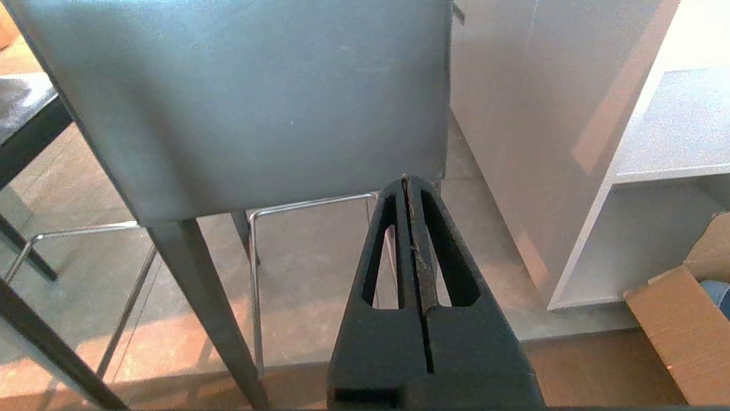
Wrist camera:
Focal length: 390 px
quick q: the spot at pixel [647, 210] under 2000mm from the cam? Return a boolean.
true
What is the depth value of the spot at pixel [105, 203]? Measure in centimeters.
128.6cm
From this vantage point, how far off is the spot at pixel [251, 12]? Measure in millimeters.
329mm
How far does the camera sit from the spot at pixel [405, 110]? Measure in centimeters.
41.0cm
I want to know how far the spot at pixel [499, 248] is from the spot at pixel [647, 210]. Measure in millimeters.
357mm
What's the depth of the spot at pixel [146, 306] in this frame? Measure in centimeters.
98.1cm
